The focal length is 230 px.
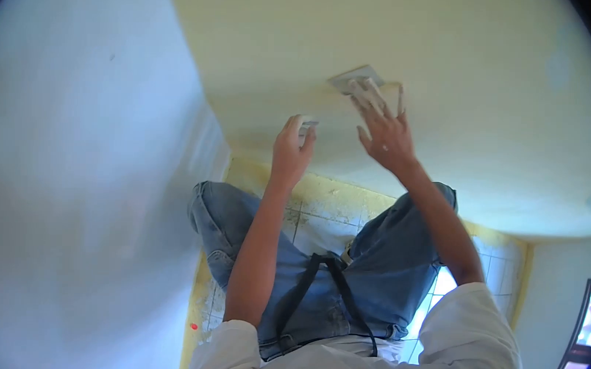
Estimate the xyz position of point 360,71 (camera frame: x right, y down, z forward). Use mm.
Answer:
(125, -218, 381)

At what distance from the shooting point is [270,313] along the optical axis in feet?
1.329

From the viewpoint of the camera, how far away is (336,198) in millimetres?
1071

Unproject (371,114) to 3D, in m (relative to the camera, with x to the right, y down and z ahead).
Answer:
(0.147, -0.136, 0.402)

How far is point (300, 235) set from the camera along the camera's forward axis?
1.027m

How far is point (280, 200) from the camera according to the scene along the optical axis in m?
0.399

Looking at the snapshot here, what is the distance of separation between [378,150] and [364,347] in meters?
0.407

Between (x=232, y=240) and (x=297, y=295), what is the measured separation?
0.576 ft

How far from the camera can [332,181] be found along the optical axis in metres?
1.089

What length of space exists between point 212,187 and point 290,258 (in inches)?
8.80

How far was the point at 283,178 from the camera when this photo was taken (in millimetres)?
401

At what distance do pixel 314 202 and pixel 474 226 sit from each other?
1.166 m

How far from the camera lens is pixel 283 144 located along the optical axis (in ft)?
1.346

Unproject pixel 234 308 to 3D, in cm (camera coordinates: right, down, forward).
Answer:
(-10.7, 21.8, 34.4)

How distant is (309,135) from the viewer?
432mm

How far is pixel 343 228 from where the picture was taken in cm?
103.9

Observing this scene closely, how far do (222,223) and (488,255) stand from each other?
5.987 feet

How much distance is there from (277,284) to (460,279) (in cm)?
37.8
